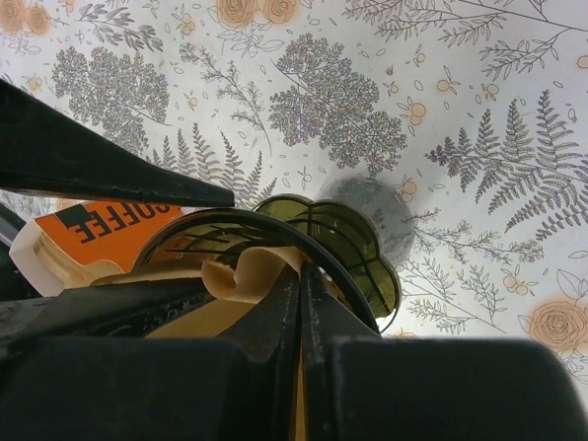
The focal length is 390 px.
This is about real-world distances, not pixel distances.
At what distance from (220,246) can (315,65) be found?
21.9 cm

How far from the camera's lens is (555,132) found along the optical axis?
0.858 feet

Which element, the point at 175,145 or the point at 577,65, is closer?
the point at 577,65

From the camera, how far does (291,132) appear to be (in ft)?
1.095

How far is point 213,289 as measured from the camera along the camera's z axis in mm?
119

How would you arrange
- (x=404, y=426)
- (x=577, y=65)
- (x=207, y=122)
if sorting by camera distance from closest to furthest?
(x=404, y=426) < (x=577, y=65) < (x=207, y=122)

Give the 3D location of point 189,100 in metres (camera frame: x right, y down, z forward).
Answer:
(-0.098, -0.113, 0.365)

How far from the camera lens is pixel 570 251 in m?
0.273

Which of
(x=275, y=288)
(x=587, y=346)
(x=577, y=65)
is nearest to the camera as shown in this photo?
(x=275, y=288)

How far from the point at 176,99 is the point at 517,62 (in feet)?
0.946

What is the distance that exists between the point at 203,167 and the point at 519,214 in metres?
0.275

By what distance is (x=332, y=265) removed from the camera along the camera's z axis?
0.122 metres

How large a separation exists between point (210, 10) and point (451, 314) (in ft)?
1.089

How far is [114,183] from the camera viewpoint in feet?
0.308

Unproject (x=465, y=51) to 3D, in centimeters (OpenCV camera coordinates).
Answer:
(12.3, -12.1, 27.2)

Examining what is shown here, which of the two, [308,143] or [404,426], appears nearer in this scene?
[404,426]

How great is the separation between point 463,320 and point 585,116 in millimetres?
173

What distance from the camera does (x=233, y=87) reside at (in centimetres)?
34.5

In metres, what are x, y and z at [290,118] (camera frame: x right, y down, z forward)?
(-0.003, -0.087, 0.332)

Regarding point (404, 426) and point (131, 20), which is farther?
point (131, 20)

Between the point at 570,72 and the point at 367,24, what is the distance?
0.475 feet

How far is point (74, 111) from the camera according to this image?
422 mm

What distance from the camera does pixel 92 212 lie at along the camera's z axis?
0.325 m
